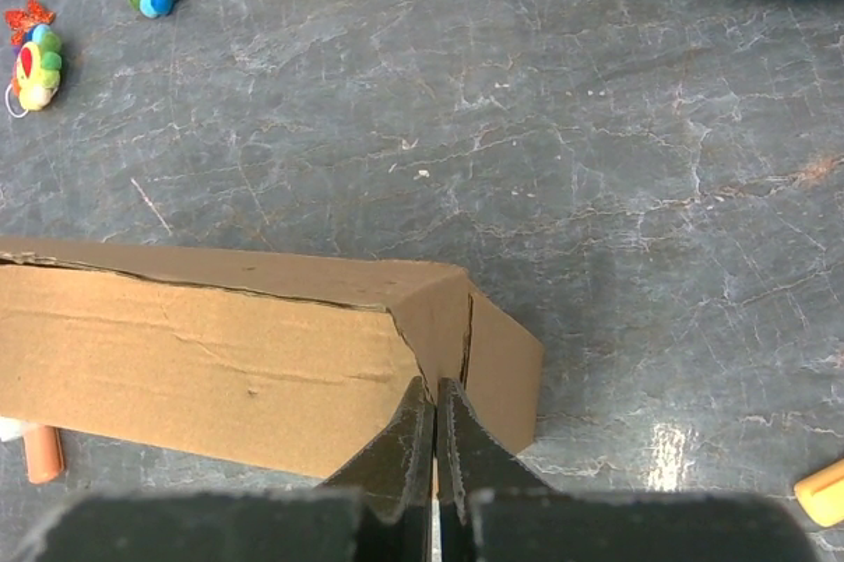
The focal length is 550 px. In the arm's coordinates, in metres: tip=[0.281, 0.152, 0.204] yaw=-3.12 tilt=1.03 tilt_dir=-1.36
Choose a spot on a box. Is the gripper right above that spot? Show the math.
Box: pixel (274, 361)
Where the gripper would land: (509, 390)
Offset right in the image ~ -0.056 m
Offset up in the image ~ 0.010 m
Image right, in the arm's axes = (cos(yaw), sin(yaw)) = (cos(-3.12), sin(-3.12)) = (-1.000, -0.022)
Image up, in the arm's axes = (-sin(yaw), cos(yaw)) = (0.022, -1.000)
Move = offset right * image right + offset up * image up = -0.056 * (-1.000, -0.022) + 0.010 * (0.022, -1.000) = (0.056, -0.009) m
New position = tip + move = (0.281, 0.152) + (0.056, -0.009) = (0.337, 0.143) m
Length of the move = sqrt(0.056**2 + (-0.009)**2) = 0.057 m
Lined up (within 0.02 m)? 0.057 >= 0.02, so no
